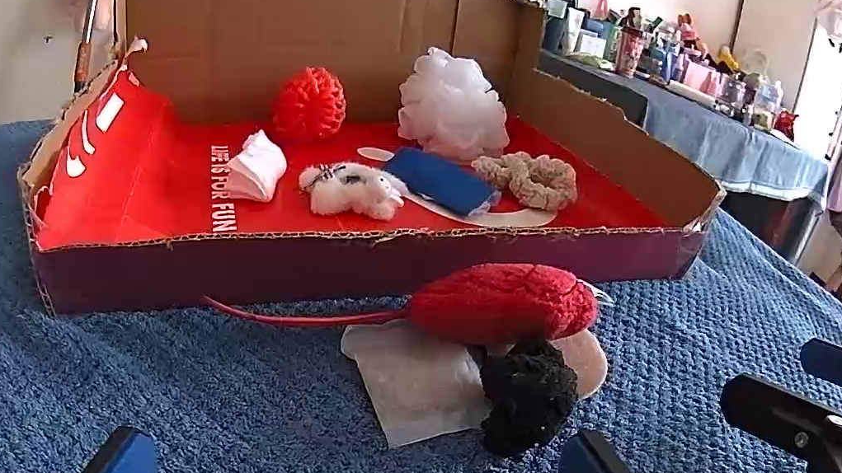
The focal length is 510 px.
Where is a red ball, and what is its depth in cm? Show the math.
Location: (309, 103)
Opposite edges: (276, 99), (346, 113)
Apparent span = sqrt((346 - 276)^2 + (113 - 99)^2) = 71 px
Physical span ≈ 5.2 cm
Depth = focal length * physical span / apparent span = 510 * 5.2 / 71 = 37.4 cm
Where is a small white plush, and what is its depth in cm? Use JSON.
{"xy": [354, 188], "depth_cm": 28.0}
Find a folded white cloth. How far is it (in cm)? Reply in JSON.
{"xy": [258, 166], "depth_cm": 28.5}
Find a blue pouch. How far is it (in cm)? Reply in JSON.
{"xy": [436, 179], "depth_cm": 31.9}
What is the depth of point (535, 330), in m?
0.177
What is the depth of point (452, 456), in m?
0.164
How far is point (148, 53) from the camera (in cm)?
35.6
